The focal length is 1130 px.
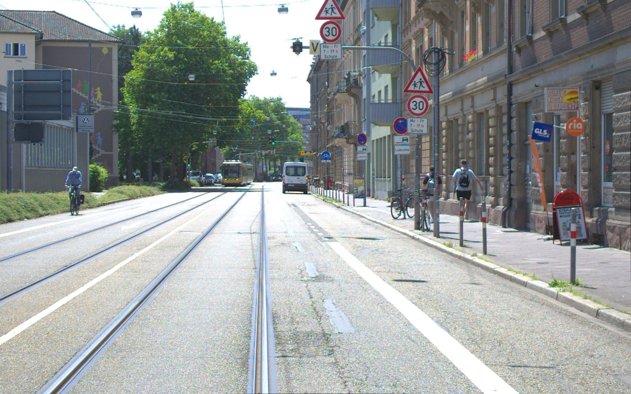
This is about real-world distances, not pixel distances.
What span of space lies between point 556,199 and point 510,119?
5.94 metres

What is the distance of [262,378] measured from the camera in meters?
8.28

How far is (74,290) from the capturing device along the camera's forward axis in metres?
14.0

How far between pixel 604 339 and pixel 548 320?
124 centimetres

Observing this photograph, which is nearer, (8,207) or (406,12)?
(8,207)

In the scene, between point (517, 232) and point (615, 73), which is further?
point (517, 232)

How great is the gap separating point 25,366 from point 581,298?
7369mm

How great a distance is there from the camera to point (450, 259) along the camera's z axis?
20.6 metres

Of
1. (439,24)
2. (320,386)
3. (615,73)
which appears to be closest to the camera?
(320,386)

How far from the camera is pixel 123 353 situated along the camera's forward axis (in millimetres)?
9514

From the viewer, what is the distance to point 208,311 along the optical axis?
12298 mm

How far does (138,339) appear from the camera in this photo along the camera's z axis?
1028 cm

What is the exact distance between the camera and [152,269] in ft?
56.1

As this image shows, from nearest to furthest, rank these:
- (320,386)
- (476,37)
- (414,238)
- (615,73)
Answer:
(320,386) → (615,73) → (414,238) → (476,37)

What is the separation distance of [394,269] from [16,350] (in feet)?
32.3

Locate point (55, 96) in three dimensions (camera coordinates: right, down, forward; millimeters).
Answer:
(-13413, -4985, 58438)

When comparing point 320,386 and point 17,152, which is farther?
point 17,152

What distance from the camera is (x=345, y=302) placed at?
13.2 metres

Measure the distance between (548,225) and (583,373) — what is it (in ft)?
61.1

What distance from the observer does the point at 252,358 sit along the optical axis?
9.24 meters

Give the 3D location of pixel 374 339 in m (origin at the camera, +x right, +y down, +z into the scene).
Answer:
(0.55, 1.33, 10.27)

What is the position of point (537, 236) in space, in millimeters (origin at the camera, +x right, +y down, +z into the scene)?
(5232, 1000, 26281)

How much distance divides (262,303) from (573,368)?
4705mm
